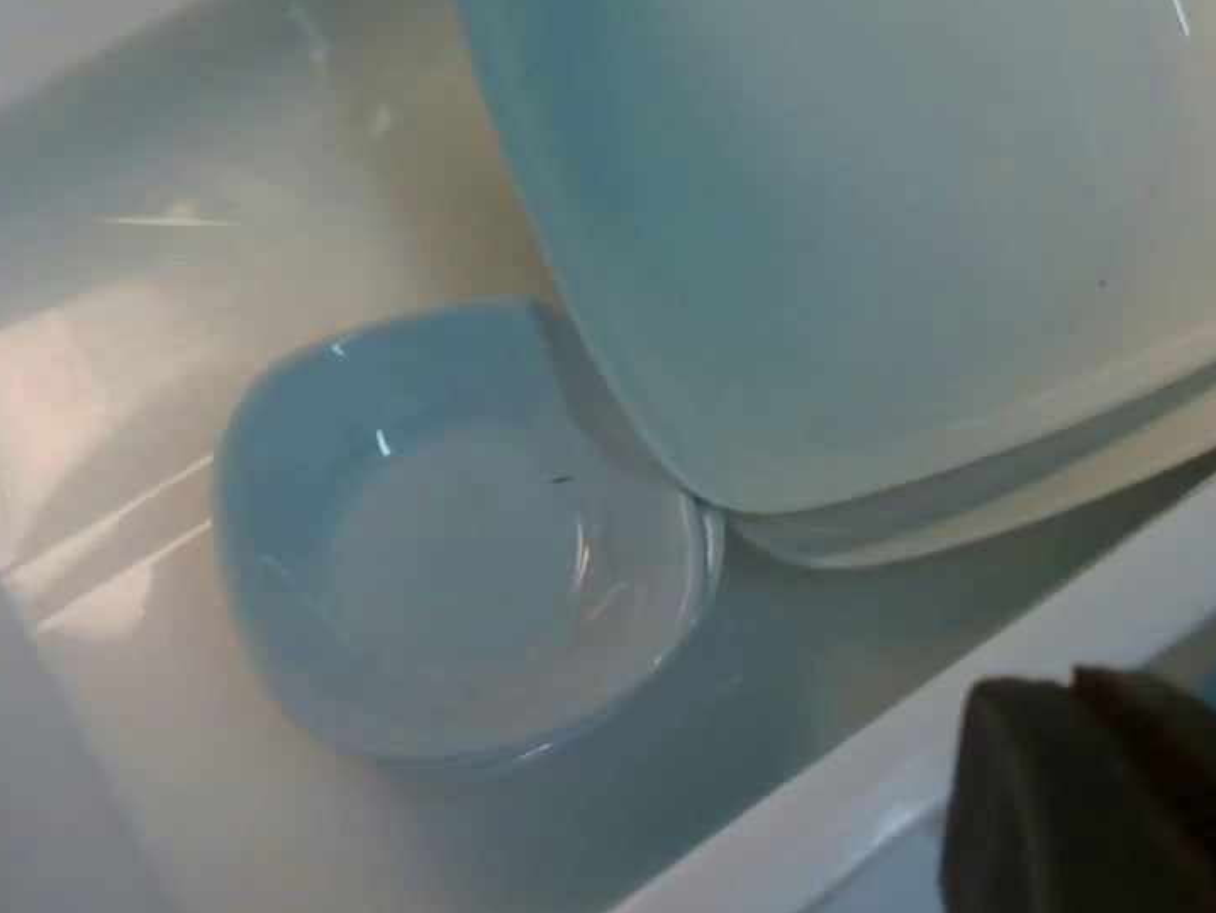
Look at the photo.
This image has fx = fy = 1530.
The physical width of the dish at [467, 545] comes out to 12 cm.
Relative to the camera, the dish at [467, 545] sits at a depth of 44 cm.
